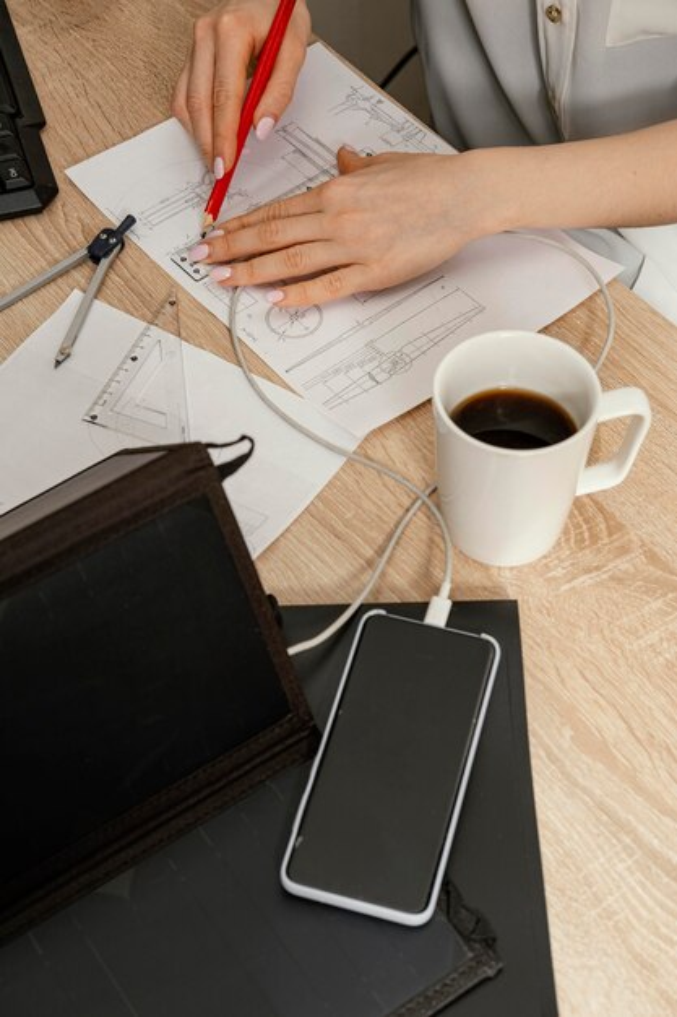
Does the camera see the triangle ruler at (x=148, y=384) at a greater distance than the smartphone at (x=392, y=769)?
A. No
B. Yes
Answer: B.
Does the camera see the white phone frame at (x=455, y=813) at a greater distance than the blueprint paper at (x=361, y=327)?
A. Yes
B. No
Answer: B.
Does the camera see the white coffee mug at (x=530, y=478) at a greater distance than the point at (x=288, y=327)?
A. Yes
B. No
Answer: B.
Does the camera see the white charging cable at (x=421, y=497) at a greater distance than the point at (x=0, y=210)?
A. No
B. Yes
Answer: A.
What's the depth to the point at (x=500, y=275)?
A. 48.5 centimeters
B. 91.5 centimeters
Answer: B.
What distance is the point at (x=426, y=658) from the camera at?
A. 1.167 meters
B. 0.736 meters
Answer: B.
